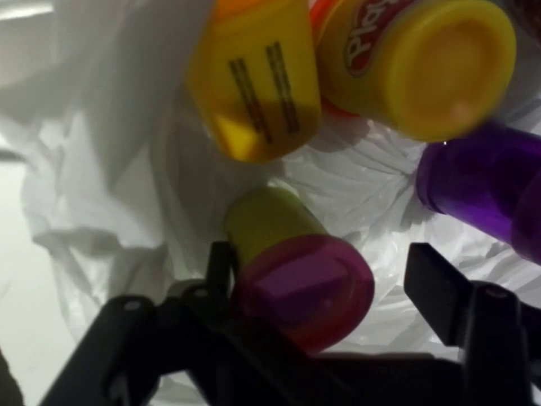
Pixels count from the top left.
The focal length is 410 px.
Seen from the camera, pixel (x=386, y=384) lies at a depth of 3.5 in.
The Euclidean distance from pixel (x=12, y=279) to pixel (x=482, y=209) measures 7.7 in.
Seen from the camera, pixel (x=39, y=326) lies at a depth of 7.3 in.
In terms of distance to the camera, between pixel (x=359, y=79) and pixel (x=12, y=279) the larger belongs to pixel (x=12, y=279).
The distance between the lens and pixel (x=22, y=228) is 6.3 in.
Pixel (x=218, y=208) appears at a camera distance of 6.8 in.
